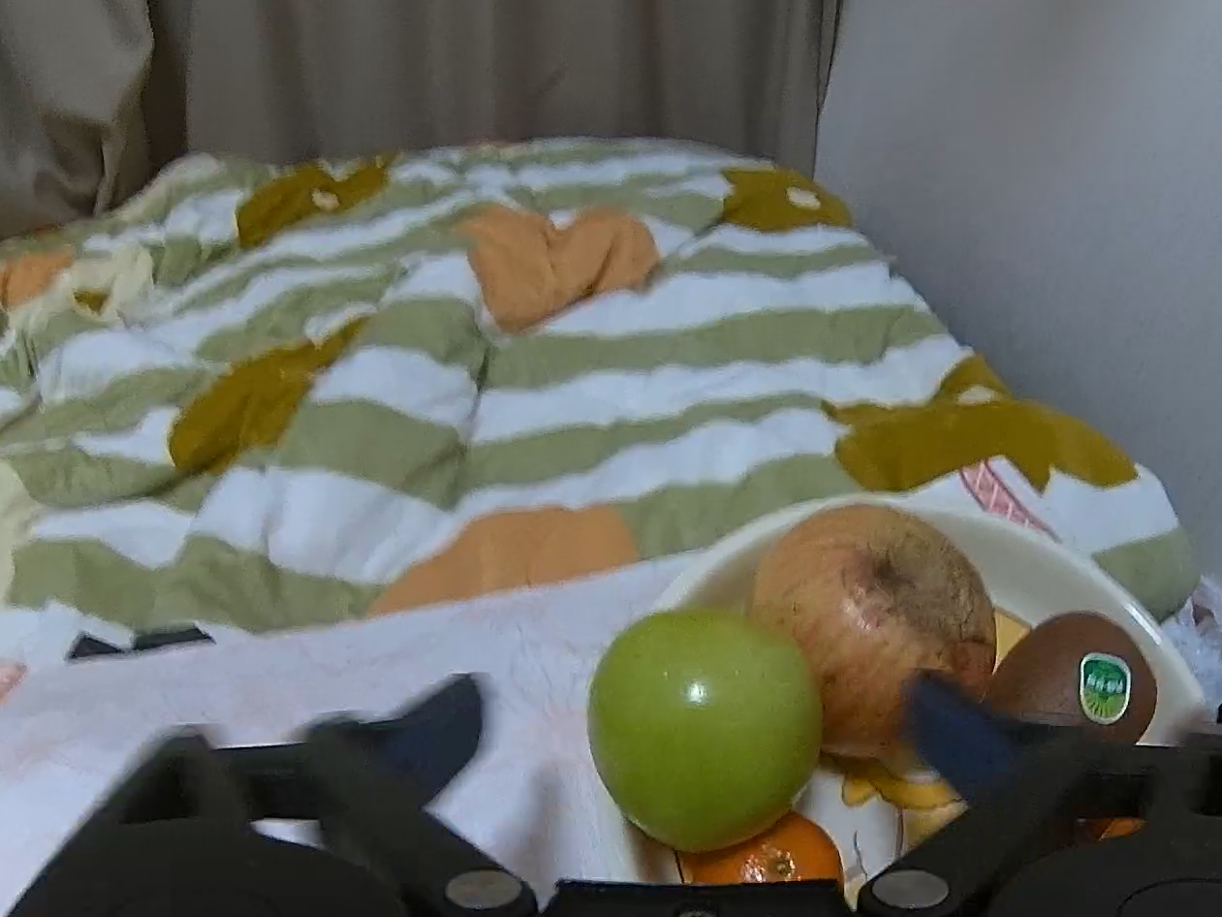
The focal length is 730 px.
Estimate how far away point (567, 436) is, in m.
0.58
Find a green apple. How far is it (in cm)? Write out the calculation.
Location: (705, 706)
Edge pixels: (589, 730), (820, 730)
Size in the image = 820 - 589 = 231 px
Real size ≈ 5.0 cm
Distance = focal length * real size / size in the image = 730 * 5.0 / 231 = 15.8 cm
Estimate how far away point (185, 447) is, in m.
0.49
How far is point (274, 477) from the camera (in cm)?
43.9
